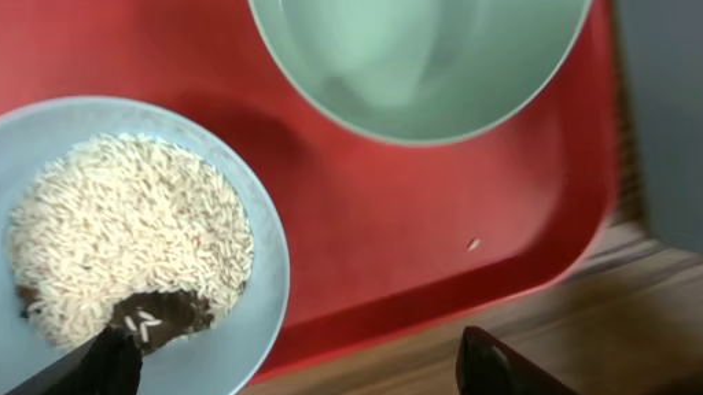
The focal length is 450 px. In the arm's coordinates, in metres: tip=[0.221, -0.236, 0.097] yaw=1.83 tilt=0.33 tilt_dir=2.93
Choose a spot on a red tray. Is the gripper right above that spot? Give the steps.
Red tray: at (6, 29)
Going straight down, the gripper lands at: (268, 258)
Offset right in the image ≈ -0.095 m
Offset up in the image ≈ 0.081 m
Image right, in the arm's axes = (cos(yaw), sin(yaw)) = (cos(1.83), sin(1.83)) = (-0.256, 0.967)
Image up, in the arm's axes = (-sin(yaw), cos(yaw)) = (-0.967, -0.256)
Move = offset right × image right + offset up × image up = -0.095 × (-0.256, 0.967) + 0.081 × (-0.967, -0.256) = (-0.054, -0.113) m
New position = tip + move = (0.221, -0.236) + (-0.054, -0.113) = (0.167, -0.349) m
Length of the move = √((-0.054)² + (-0.113)²) = 0.125 m
Lined up (within 0.02 m)? 0.125 ≥ 0.02, so no
